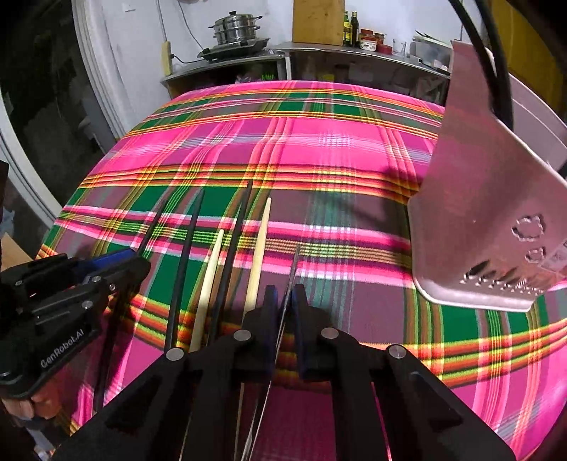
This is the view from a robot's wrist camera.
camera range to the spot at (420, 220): 6 inches
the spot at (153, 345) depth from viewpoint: 4 inches
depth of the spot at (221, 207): 7 inches
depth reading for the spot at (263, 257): 6 inches
